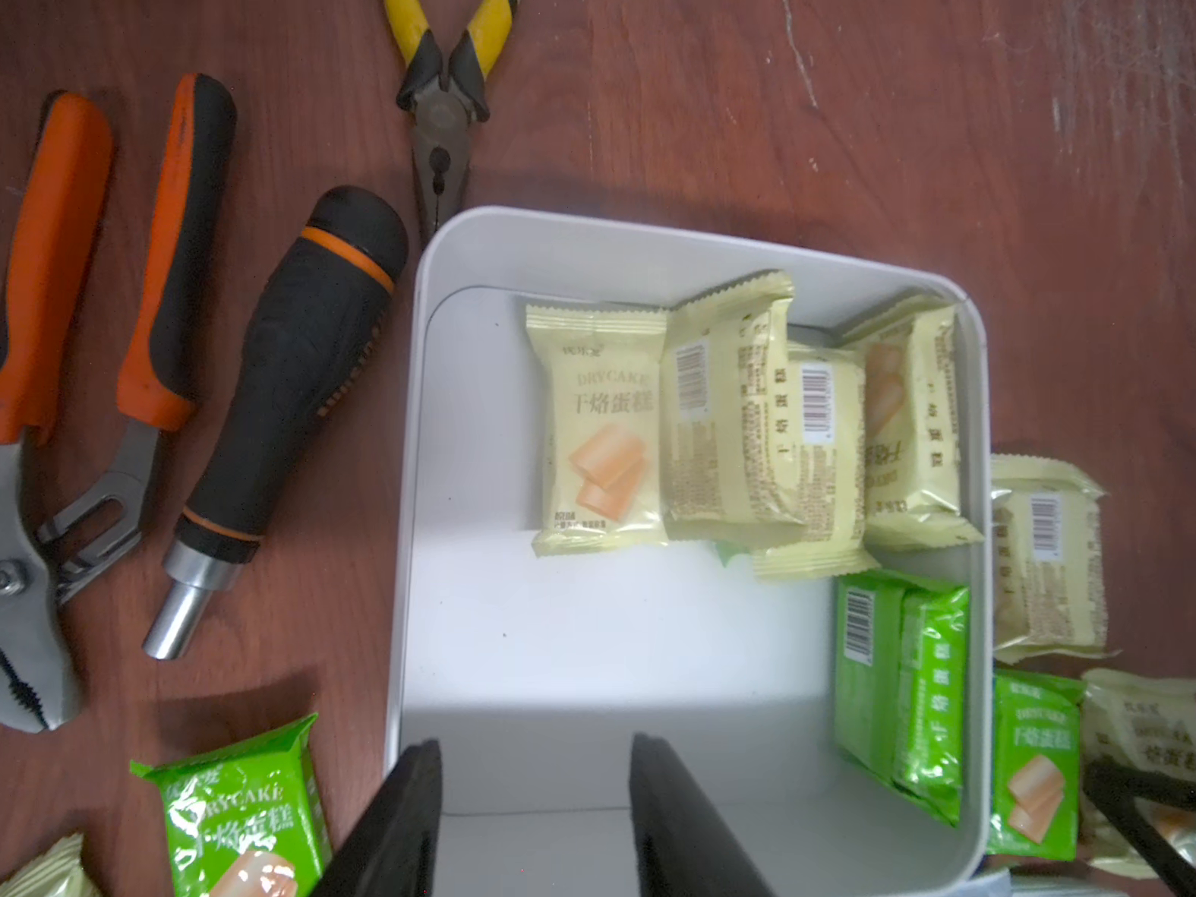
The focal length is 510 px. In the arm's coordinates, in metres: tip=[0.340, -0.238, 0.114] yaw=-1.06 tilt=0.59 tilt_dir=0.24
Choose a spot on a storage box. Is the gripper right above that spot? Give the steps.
Storage box: pixel (548, 656)
Going straight down, the gripper lands at: (496, 633)
Gap right in the image ≈ 0.020 m
Gap up in the image ≈ -0.009 m
Image right, in the arm's axes = (cos(yaw), sin(yaw)) = (cos(-1.06), sin(-1.06)) = (0.489, -0.872)
Image up, in the arm's axes = (-sin(yaw), cos(yaw)) = (0.872, 0.489)
Move = gap right * image right + gap up * image up = 0.020 * (0.489, -0.872) + (-0.009) * (0.872, 0.489) = (0.002, -0.022) m
Goal = tip + move = (0.340, -0.238) + (0.002, -0.022) = (0.342, -0.260) m
Distance to move = sqrt(0.002^2 + (-0.022)^2) = 0.022 m
Lined up (within 0.02 m)? 0.022 >= 0.02, so no
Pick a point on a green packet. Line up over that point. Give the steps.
Green packet: pixel (240, 795)
Going straight down, the gripper lands at: (496, 633)
Gap right in the image ≈ -0.083 m
Gap up in the image ≈ -0.041 m
Image right, in the arm's axes = (cos(yaw), sin(yaw)) = (cos(-1.06), sin(-1.06)) = (0.489, -0.872)
Image up, in the arm's axes = (-sin(yaw), cos(yaw)) = (0.872, 0.489)
Move = gap right * image right + gap up * image up = -0.083 * (0.489, -0.872) + (-0.041) * (0.872, 0.489) = (-0.076, 0.052) m
Goal = tip + move = (0.340, -0.238) + (-0.076, 0.052) = (0.264, -0.186) m
Distance to move = sqrt((-0.076)^2 + 0.052^2) = 0.092 m
Lined up to begin with (within 0.02 m)? 0.092 >= 0.02, so no
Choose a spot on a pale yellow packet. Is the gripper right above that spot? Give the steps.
Pale yellow packet: pixel (599, 349)
Going straight down, the gripper lands at: (496, 633)
Gap right in the image ≈ 0.038 m
Gap up in the image ≈ 0.100 m
Image right, in the arm's axes = (cos(yaw), sin(yaw)) = (cos(-1.06), sin(-1.06)) = (0.489, -0.872)
Image up, in the arm's axes = (-sin(yaw), cos(yaw)) = (0.872, 0.489)
Move = gap right * image right + gap up * image up = 0.038 * (0.489, -0.872) + 0.100 * (0.872, 0.489) = (0.106, 0.016) m
Goal = tip + move = (0.340, -0.238) + (0.106, 0.016) = (0.446, -0.222) m
Distance to move = sqrt(0.106^2 + 0.016^2) = 0.107 m
Lined up (within 0.02 m)? 0.107 >= 0.02, so no
